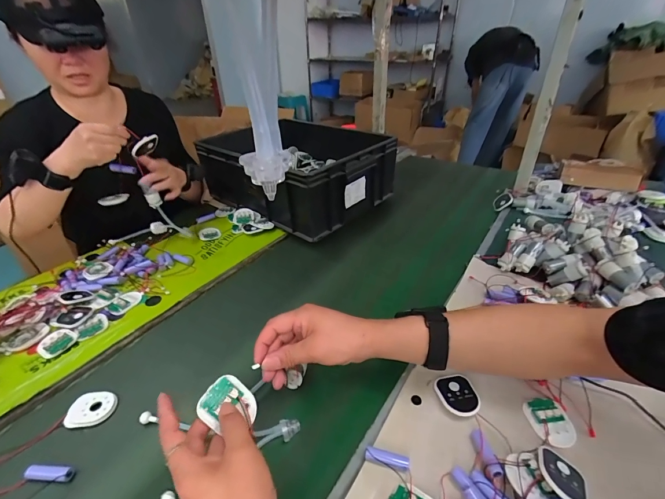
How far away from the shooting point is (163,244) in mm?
833

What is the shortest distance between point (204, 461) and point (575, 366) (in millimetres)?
387

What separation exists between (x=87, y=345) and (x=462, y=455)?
58.6 centimetres

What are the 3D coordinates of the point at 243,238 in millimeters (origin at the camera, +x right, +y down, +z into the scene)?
(-219, -28, 801)

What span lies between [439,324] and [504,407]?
0.175 metres

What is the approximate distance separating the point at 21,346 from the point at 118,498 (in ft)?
1.112

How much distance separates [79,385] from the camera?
1.633ft

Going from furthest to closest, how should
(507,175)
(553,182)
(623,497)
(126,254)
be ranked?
(507,175)
(553,182)
(126,254)
(623,497)

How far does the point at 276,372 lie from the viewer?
375 millimetres

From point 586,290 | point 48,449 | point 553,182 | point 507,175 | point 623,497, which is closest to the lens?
point 623,497

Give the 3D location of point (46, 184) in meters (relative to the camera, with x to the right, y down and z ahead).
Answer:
(-0.560, -0.128, 0.638)

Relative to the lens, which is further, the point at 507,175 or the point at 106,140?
the point at 507,175

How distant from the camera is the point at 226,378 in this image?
1.145 feet

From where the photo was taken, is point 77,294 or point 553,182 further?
point 553,182

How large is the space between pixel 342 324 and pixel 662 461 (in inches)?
15.93

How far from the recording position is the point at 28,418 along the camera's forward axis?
0.452m

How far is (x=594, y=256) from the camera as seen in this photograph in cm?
59.3

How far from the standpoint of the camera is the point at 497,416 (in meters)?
0.420

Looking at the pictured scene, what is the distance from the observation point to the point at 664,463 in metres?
0.376

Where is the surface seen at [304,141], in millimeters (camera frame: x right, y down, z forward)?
(-97, -368, 1109)

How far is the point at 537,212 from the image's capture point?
83.3cm

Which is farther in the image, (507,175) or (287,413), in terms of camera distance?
(507,175)

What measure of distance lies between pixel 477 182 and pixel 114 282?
103.3 cm
